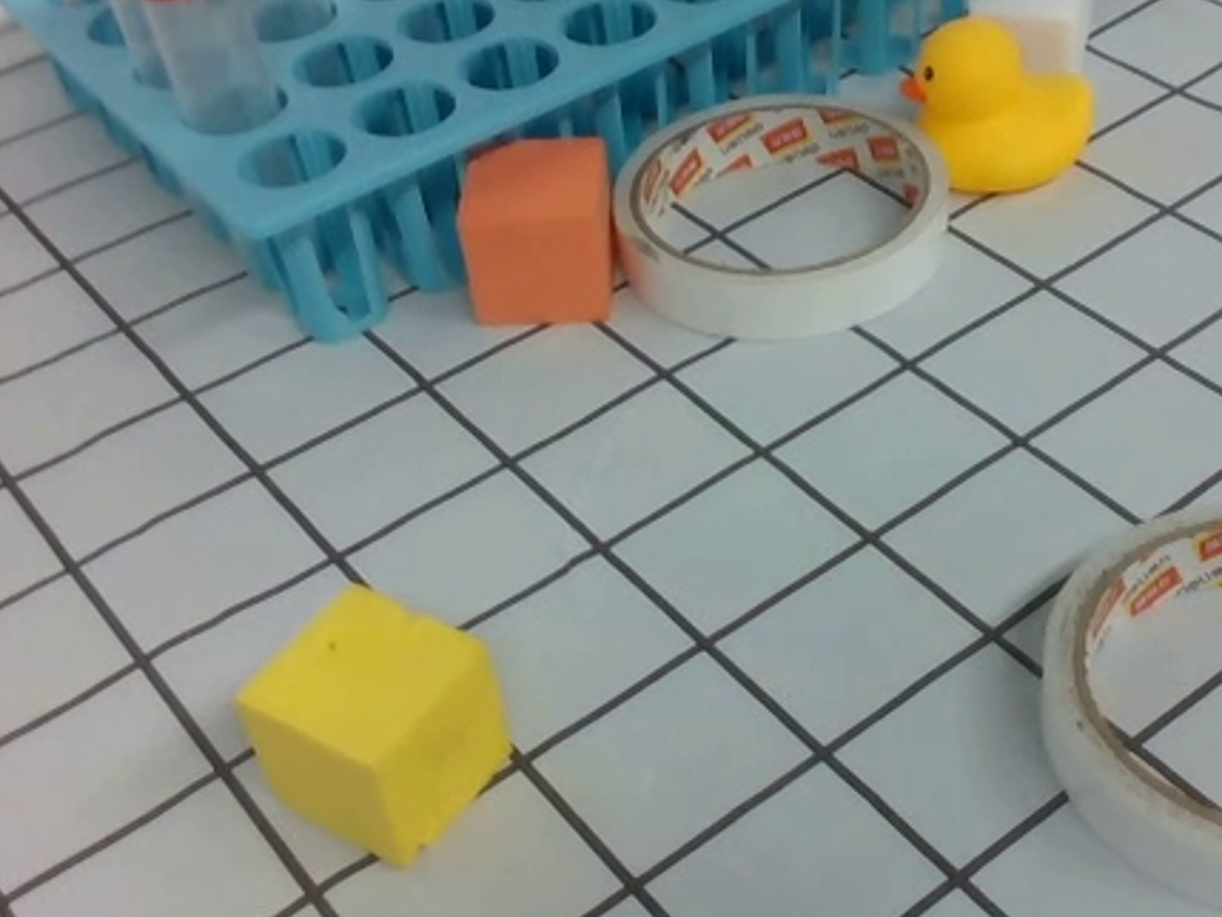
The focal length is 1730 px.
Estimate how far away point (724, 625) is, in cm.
37.9
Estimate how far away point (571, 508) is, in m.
0.41
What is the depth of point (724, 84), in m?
0.52
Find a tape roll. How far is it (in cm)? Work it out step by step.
Location: (750, 306)
Edge pixels: (616, 216), (947, 216)
Size in the image = 947 − 616 = 331 px
Physical size ≈ 8.8 cm
Distance = focal length × physical size / size in the image = 1730 × 8.8 / 331 = 46.0 cm
